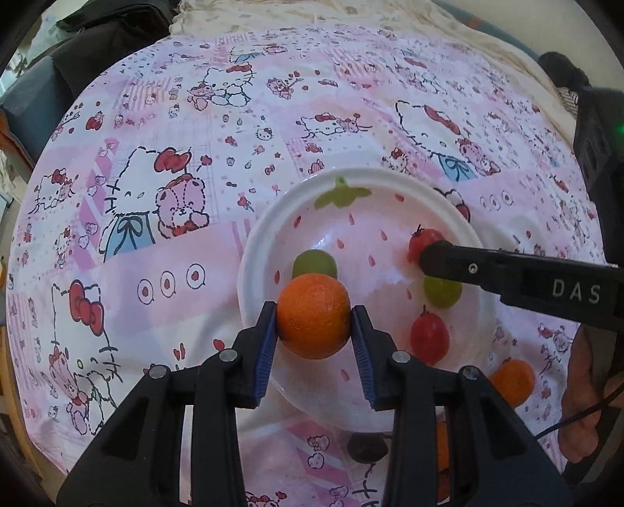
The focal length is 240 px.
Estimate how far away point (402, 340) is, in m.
0.160
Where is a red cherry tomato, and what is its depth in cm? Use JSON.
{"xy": [423, 238], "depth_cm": 17.1}
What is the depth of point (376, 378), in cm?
6.8
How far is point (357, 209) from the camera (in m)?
0.196
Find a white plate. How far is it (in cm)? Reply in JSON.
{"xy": [269, 230], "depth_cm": 16.1}
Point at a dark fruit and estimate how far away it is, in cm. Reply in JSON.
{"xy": [367, 447], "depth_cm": 11.0}
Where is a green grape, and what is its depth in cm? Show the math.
Location: (315, 263)
Opposite edges: (293, 263), (335, 263)
Span in pixels = 335 - 293 = 42 px
Real span ≈ 2.8 cm
Depth = focal length * real span / span in pixels = 240 * 2.8 / 42 = 16.0 cm
